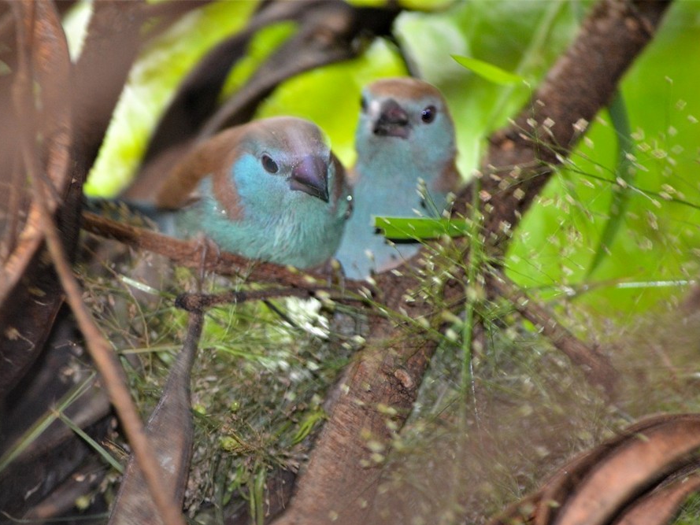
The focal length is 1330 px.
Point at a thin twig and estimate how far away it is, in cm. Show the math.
Location: (558, 335)
Endpoints: (490, 274), (616, 386)
Span in the image = √((616 − 490)² + (386 − 274)²) = 169 px
Real span ≈ 5.3 cm
Depth = focal length × real span ÷ span in the image = 1330 × 5.3 ÷ 169 = 41.7 cm
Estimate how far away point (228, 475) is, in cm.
41.4
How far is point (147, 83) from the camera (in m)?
0.61
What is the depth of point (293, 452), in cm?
41.2
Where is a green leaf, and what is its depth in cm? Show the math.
Location: (620, 175)
Endpoints: (588, 278), (620, 93)
Span in the image = √((620 − 588)² + (278 − 93)²) = 188 px
Real span ≈ 6.5 cm
Depth = focal length × real span ÷ span in the image = 1330 × 6.5 ÷ 188 = 46.0 cm
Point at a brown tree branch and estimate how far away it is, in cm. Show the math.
Location: (216, 260)
Endpoints: (83, 223), (369, 294)
Span in the image = √((369 − 83)² + (294 − 223)²) = 295 px
Real span ≈ 9.9 cm
Depth = focal length × real span ÷ span in the image = 1330 × 9.9 ÷ 295 = 44.6 cm
